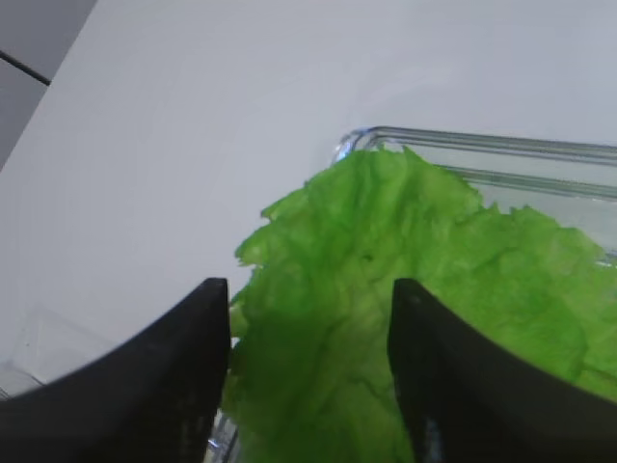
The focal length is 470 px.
Distance, please: fingertips to the lettuce. Report lengths in cm. Just the number.
Answer: 4.2
